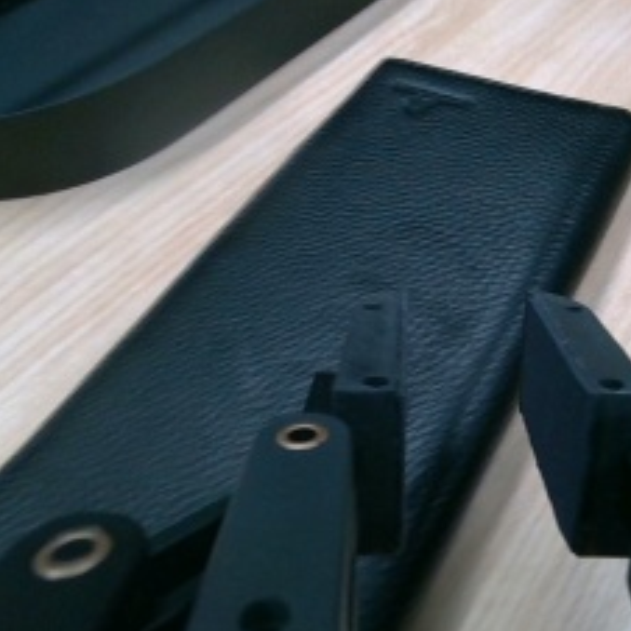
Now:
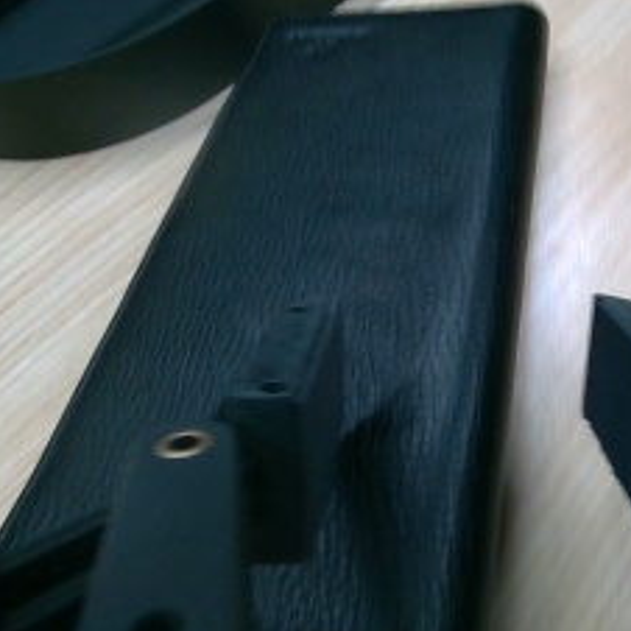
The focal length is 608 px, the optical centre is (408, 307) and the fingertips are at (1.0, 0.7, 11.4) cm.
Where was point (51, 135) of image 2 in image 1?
[4, 178]
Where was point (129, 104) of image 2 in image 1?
[90, 148]
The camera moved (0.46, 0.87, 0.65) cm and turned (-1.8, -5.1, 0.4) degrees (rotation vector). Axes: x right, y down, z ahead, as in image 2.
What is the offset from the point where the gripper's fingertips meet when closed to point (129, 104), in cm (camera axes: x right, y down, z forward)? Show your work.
Match in image 1: (90, 148)
Lens distortion: small
Without the rotation = (90, 148) rotated by (1.8, 5.1, -0.4) degrees = (153, 136)
Parallax in y = 136 − 104 = 32 px
Pixels from centre = 136 − 307 = -171 px
Depth = (focal length × move down − pixels from centre × move ahead) ÷ parallax = (608 × 0.87 − (-171) × 0.65) ÷ 32 = (528.96 − (-111.15)) ÷ 32 = 640.11 ÷ 32 = 20.0 cm
Right of the camera = (x − centre x) × depth ÷ focal length = (129 − 408) × 20.0 ÷ 608 = -9.2 cm
Down from the camera = (y − centre y) × depth ÷ focal length = (104 − 307) × 20.0 ÷ 608 = -6.7 cm
From the fingertips = (right, down, depth) − fingertips = (-9.2, -6.7, 20.0) − (1.0, 0.7, 11.4) = (-10.2, -7.4, 8.6) cm
Would the fingertips close on that exact spot? no
